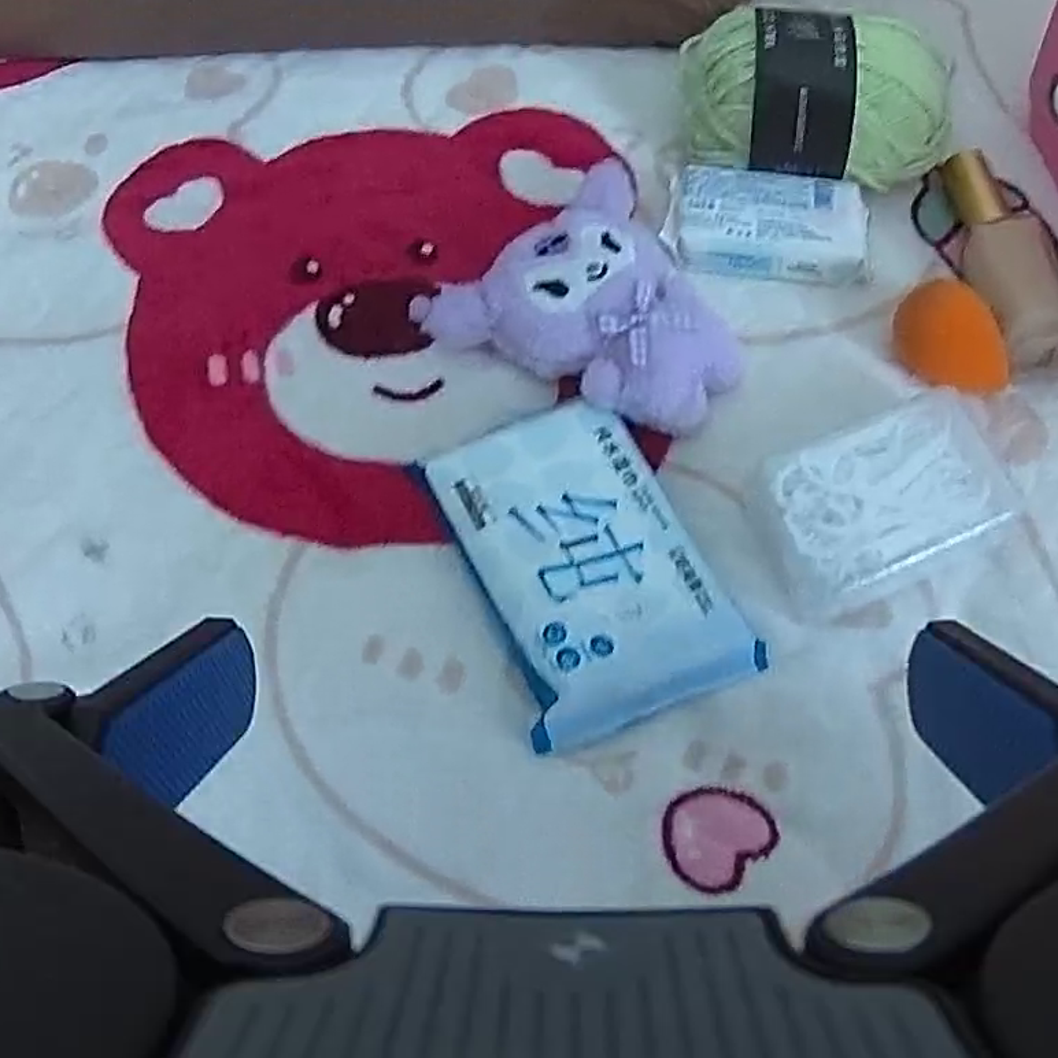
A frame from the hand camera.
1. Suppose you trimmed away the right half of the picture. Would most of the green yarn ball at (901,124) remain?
No
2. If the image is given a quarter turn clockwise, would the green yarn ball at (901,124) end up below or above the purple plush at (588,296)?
Below
